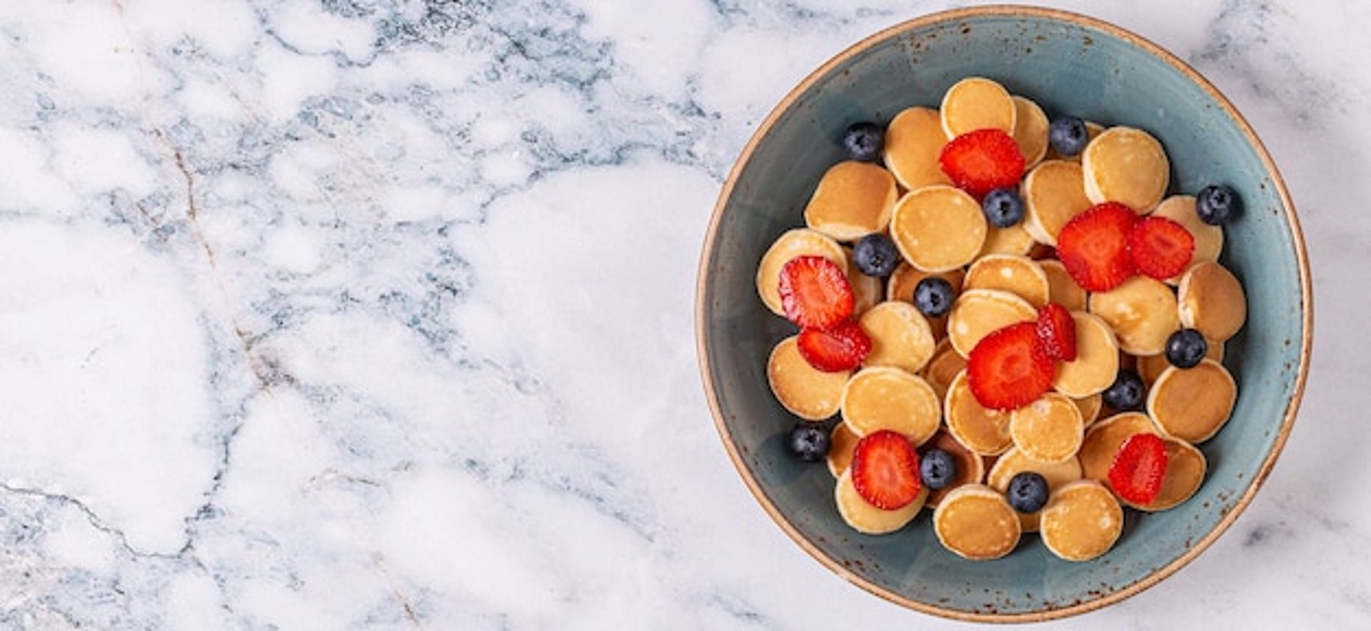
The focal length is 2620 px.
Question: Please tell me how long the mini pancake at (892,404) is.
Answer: 35 mm

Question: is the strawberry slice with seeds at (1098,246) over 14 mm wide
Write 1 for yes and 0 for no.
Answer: 1

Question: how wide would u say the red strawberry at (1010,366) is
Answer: 30 mm

